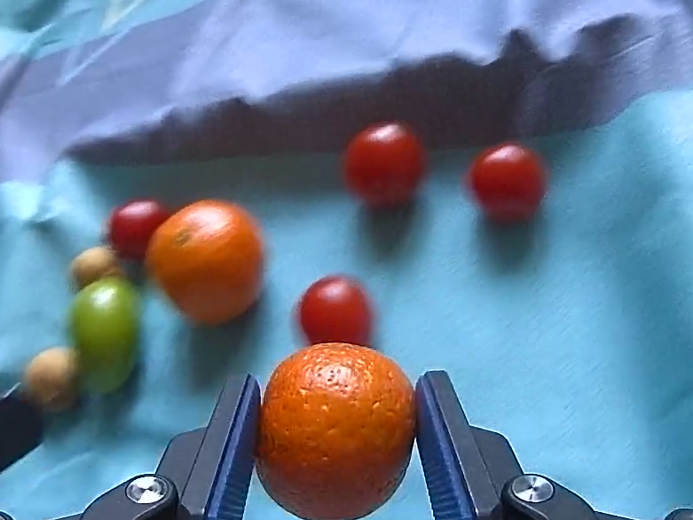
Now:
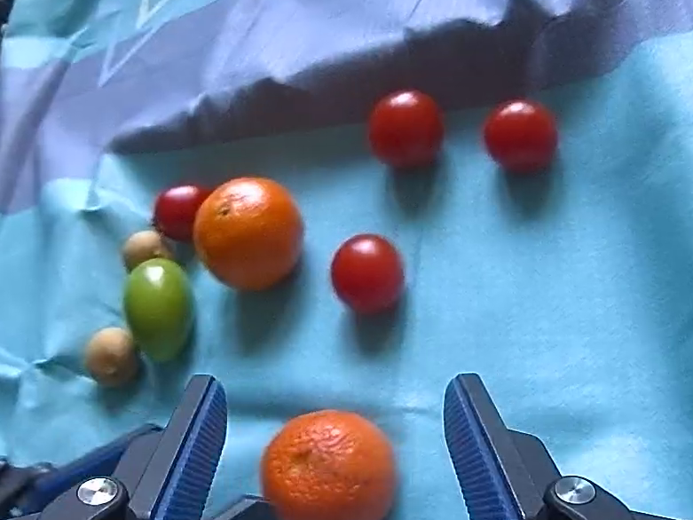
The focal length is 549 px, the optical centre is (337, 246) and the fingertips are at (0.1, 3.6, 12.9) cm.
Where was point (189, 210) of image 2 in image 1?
[146, 231]
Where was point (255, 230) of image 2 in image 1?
[217, 259]
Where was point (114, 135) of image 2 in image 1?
[72, 141]
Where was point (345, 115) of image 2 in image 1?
[320, 144]
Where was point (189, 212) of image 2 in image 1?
[146, 232]
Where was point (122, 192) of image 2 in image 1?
[76, 203]
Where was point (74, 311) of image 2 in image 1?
[17, 327]
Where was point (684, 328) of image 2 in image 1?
[671, 399]
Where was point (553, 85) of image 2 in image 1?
[543, 133]
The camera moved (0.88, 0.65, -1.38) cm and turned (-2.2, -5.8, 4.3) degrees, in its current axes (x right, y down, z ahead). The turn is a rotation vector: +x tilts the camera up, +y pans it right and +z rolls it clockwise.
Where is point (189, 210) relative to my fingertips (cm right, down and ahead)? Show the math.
Same point in image 1: (146, 231)
Lens distortion: too large to triangulate
Depth by eye ~ 25.6 cm
Right of the camera ~ -7.1 cm
Down from the camera ~ -1.7 cm
From the fingertips = (right, down, depth) - fingertips = (-7.1, -1.7, 25.6) - (0.1, 3.6, 12.9) = (-7.2, -5.3, 12.7) cm
Between the fingers? no
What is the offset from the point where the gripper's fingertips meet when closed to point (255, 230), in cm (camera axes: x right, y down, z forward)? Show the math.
Same point in image 1: (217, 259)
Lens distortion: small
Without the rotation = (217, 259) rotated by (2.2, 5.8, -4.3) degrees = (275, 245)
Parallax in x = 275 - 255 = 20 px
Pixels from centre = 275 - 337 = -62 px
Depth = (focal length * move right - pixels from centre * move ahead) / parallax = (549 * 0.88 - (-62) * (-1.38)) / 20 = (483.12 - 85.56) / 20 = 397.56 / 20 = 19.9 cm
Right of the camera = (x - centre x) * depth / focal length = (255 - 337) * 19.9 / 549 = -3.0 cm
Down from the camera = (y - centre y) * depth / focal length = (230 - 246) * 19.9 / 549 = -0.6 cm
From the fingertips = (right, down, depth) - fingertips = (-3.0, -0.6, 19.9) - (0.1, 3.6, 12.9) = (-3.1, -4.2, 7.0) cm
Between the fingers? no
